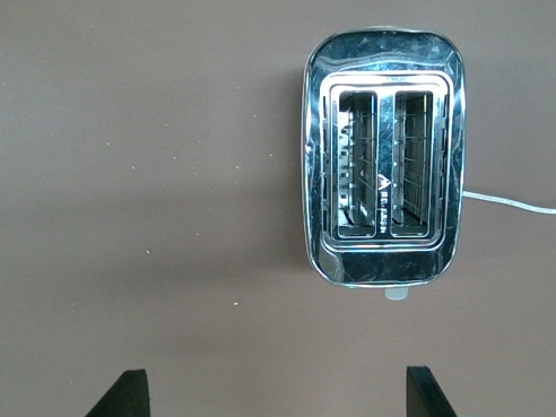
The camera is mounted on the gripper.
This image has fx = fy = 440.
What depth does the camera see the spot at x=526, y=315 at? Use a full sentence. Seen from the camera, the spot at x=526, y=315 lies at a depth of 61.4 centimeters.
Say whether the spot at x=246, y=296 is located less than 100 centimeters from the camera that shot this. Answer yes or no. yes
What's the distance to the spot at x=305, y=354 from the camera position? Use a full sentence. The distance from the camera to the spot at x=305, y=354 comes out to 64.4 centimeters.
Please give distance of the spot at x=526, y=315 from the spot at x=357, y=298. Use a full sentence. The straight-line distance between the spot at x=526, y=315 and the spot at x=357, y=298 is 25.1 centimeters.
Give me the range from the camera to the spot at x=459, y=315. Use a full sentence. As far as I can tell, the spot at x=459, y=315 is 62.0 centimeters from the camera.
Quick sanity check: the spot at x=357, y=298 more than 40 centimeters out from the camera? Answer yes or no. yes
What distance is the spot at x=226, y=144 from the camera at? Use a full sentence. The spot at x=226, y=144 is at a depth of 59.6 centimeters.
